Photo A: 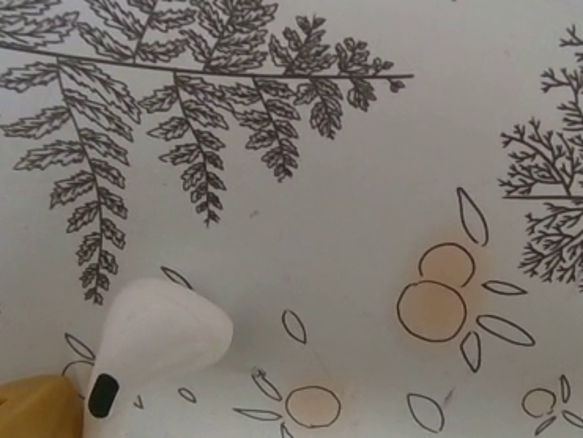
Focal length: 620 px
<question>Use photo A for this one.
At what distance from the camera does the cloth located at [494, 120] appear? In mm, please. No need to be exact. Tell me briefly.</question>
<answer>Roughly 81 mm from the viewpoint.</answer>
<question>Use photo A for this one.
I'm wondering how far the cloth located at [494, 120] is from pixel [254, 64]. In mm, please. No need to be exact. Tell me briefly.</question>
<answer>Roughly 33 mm.</answer>
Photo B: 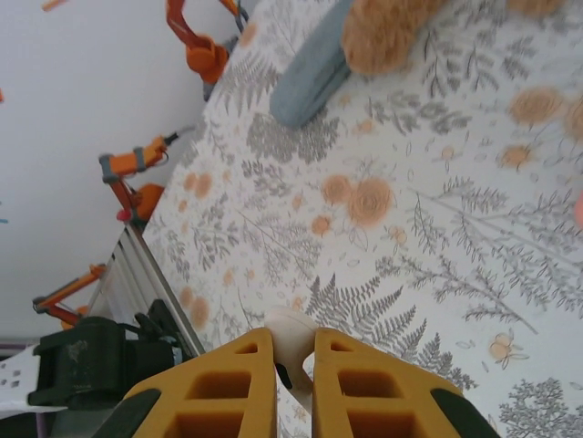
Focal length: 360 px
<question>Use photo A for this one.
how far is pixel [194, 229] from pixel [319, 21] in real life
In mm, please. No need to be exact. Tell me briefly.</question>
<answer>roughly 34 mm</answer>
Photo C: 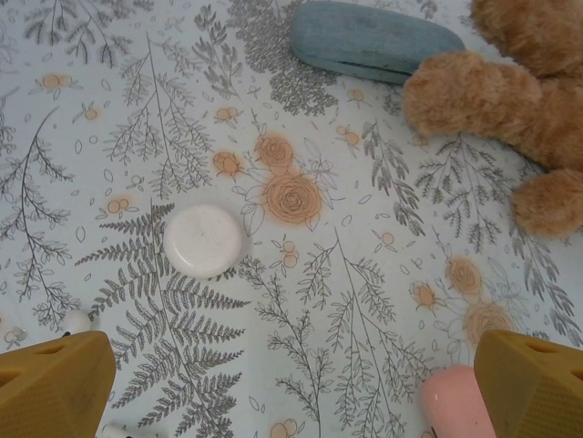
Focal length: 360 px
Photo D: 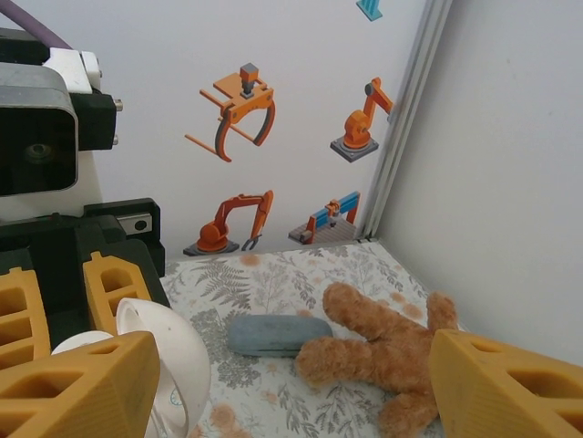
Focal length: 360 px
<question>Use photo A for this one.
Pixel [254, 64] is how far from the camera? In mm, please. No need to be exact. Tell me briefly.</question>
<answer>Roughly 81 mm.</answer>
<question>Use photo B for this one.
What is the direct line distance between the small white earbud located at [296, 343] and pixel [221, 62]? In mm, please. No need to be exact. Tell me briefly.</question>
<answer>Close to 648 mm.</answer>
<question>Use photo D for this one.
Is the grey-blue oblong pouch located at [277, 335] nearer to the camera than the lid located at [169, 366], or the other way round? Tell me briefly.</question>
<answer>The lid sits closer.</answer>
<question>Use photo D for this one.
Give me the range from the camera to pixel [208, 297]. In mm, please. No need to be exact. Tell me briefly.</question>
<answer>I'd say 628 mm.</answer>
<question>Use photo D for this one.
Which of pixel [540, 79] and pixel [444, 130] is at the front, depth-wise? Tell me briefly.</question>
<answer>Should be pixel [540, 79].</answer>
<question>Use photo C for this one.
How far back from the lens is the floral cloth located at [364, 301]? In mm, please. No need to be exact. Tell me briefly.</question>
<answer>Close to 251 mm.</answer>
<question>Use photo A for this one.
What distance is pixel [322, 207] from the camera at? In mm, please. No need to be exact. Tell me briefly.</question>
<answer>Close to 87 mm.</answer>
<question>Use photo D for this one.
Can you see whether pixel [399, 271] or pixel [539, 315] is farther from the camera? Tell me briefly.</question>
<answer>The farther one is pixel [399, 271].</answer>
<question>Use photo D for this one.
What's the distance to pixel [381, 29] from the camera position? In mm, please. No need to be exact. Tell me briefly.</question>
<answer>About 688 mm from the camera.</answer>
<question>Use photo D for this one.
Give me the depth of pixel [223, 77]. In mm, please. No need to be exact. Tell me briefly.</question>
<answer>I'd estimate 630 mm.</answer>
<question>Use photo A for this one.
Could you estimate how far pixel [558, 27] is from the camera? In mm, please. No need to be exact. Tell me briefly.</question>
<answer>77 mm or so.</answer>
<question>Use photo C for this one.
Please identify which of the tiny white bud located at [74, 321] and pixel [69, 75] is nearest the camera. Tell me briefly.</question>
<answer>I'd say the tiny white bud located at [74, 321].</answer>
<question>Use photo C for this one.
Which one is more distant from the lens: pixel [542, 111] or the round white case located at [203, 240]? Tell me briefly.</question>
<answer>Pixel [542, 111], by depth.</answer>
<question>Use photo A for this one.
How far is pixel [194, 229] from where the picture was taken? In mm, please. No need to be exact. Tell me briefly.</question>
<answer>Depth: 90 mm.</answer>
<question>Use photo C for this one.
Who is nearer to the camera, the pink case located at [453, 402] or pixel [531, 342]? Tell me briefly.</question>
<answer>Pixel [531, 342] is in front.</answer>
